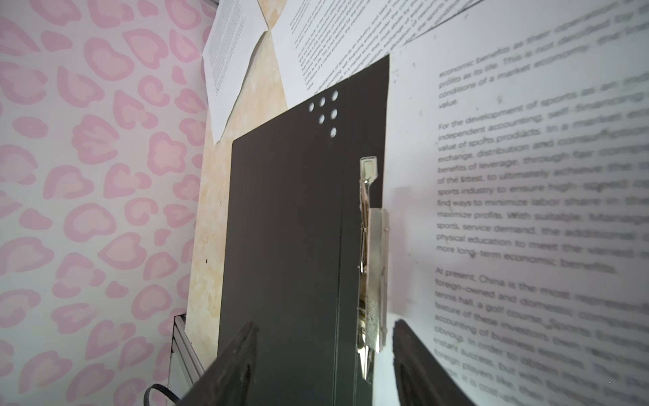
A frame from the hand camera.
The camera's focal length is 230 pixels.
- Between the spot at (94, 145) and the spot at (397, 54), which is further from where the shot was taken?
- The spot at (94, 145)
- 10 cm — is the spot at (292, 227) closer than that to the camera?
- Nope
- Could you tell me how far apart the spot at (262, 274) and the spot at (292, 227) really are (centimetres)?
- 7.3 cm
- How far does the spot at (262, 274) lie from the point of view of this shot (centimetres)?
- 25.4 cm
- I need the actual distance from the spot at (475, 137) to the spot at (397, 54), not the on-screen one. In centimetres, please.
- 7.6 cm
